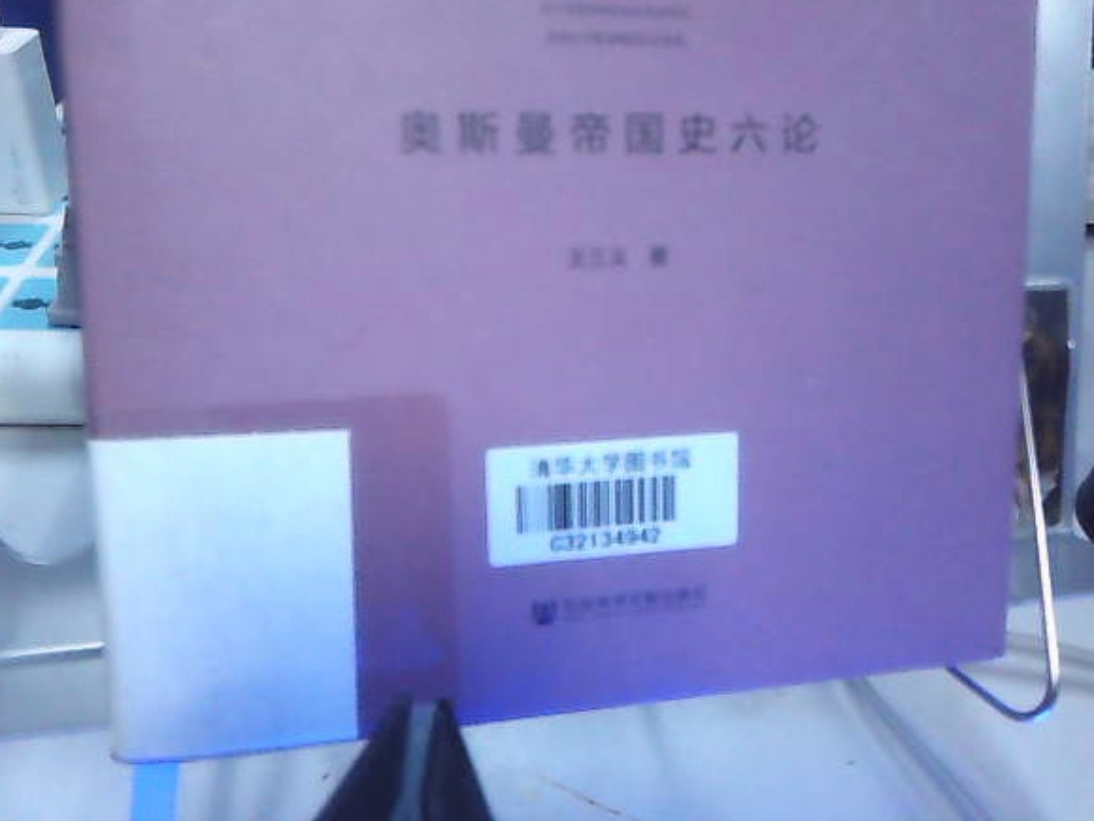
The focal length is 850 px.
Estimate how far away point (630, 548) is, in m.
0.136
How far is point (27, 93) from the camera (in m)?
0.394
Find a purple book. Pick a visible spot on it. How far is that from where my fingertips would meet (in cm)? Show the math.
Where the fingertips would meet: at (422, 713), depth ≈ 9.5 cm
Purple book: at (546, 291), depth ≈ 12.7 cm
Ahead = object depth - fingertip depth = 12.7 - 9.5 = 3.2 cm
Right of the fingertips ≈ 1.5 cm
Down from the fingertips ≈ -5.0 cm
Straight-line distance = √(ahead² + right² + down²) = √(3.2² + 1.5² + (-5.0)²) = 6.1 cm
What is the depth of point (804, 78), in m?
0.130
